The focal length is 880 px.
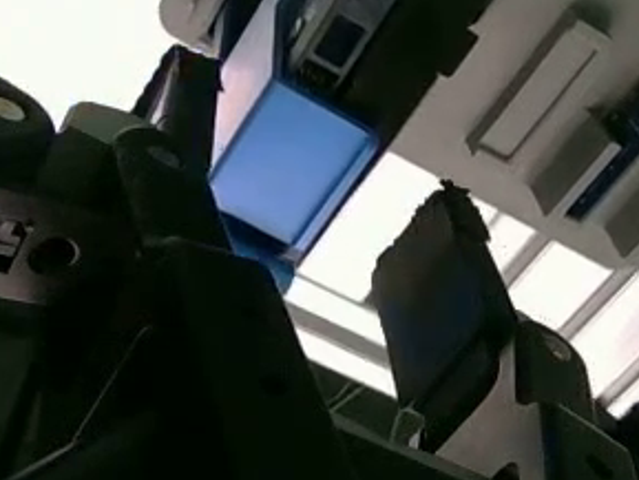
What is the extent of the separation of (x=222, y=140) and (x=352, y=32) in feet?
0.103

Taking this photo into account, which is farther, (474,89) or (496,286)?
(474,89)

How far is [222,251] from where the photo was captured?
3.72 inches

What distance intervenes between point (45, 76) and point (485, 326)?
232mm

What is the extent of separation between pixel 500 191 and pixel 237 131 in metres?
0.199

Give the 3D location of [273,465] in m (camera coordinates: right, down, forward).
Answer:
(-0.004, 0.018, 0.071)

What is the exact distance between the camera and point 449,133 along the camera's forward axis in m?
0.317

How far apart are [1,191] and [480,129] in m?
0.237

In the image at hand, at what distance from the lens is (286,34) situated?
6.07 inches

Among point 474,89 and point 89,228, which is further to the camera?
point 474,89

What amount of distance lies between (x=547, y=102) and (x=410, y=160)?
5.2 centimetres

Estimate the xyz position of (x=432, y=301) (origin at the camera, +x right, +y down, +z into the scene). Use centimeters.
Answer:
(1.7, 0.9, 13.7)

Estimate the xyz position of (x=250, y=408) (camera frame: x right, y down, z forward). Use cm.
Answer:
(-0.6, 1.4, 7.6)

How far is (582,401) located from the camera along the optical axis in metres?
0.116

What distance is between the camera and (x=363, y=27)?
14.2 centimetres

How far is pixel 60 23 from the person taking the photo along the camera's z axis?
29.7 cm

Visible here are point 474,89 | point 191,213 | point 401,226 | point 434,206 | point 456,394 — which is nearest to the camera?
point 191,213

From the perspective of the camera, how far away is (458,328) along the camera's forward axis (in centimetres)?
12.7

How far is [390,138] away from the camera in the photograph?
6.01 inches

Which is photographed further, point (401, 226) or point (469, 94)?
point (401, 226)

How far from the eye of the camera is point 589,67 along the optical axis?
296 mm

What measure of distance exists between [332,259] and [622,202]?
0.366 ft

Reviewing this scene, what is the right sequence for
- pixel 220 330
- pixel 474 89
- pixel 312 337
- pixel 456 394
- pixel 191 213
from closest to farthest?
1. pixel 220 330
2. pixel 191 213
3. pixel 456 394
4. pixel 474 89
5. pixel 312 337
